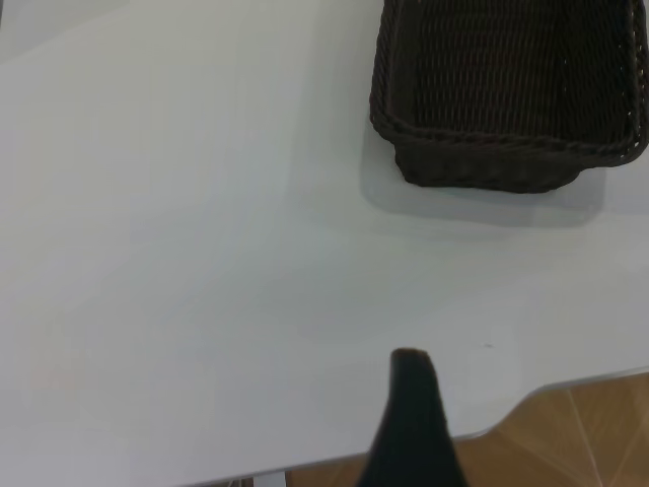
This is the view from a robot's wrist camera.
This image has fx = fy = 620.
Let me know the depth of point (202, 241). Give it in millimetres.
531

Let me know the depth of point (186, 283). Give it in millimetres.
515

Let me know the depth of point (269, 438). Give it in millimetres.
454

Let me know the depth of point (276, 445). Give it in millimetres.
451

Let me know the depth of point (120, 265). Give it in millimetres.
528

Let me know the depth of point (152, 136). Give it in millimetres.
586

